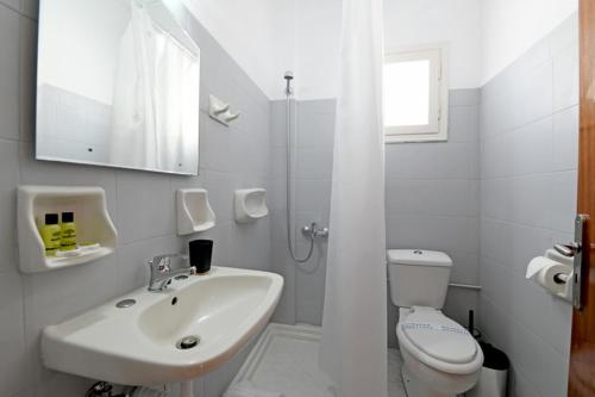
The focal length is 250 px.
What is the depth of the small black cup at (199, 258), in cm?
91.5
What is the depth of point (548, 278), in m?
0.890
